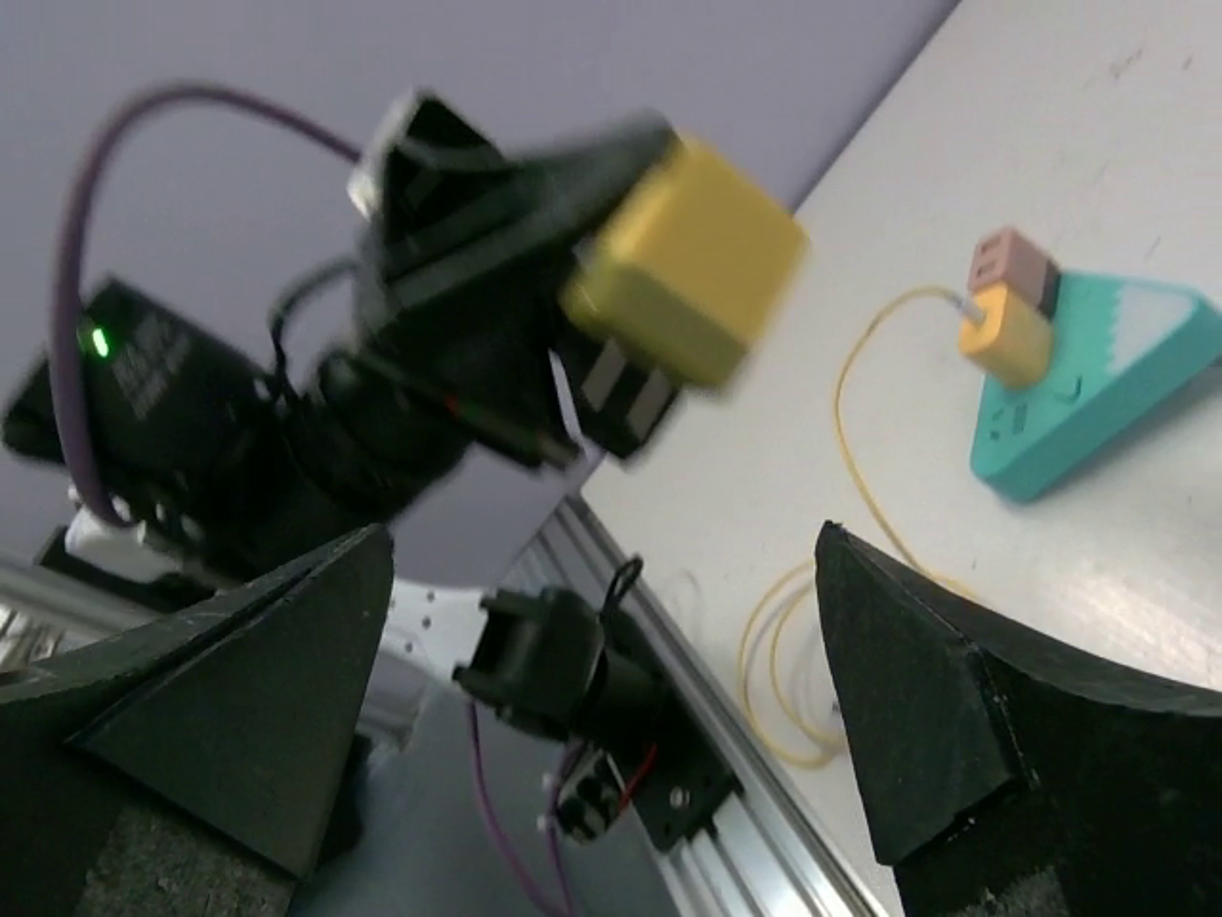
How much is the width of the plug seen at (1003, 333)? Round it. Spell it out.

Six centimetres.

